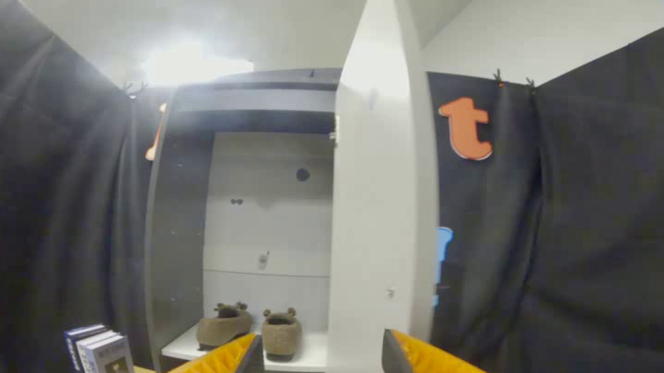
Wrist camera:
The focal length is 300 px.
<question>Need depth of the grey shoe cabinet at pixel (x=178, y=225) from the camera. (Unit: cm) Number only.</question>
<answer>58.9</answer>
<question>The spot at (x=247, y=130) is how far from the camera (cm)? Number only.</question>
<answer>82.8</answer>
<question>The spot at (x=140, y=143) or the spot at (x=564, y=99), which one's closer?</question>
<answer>spot at (x=564, y=99)</answer>
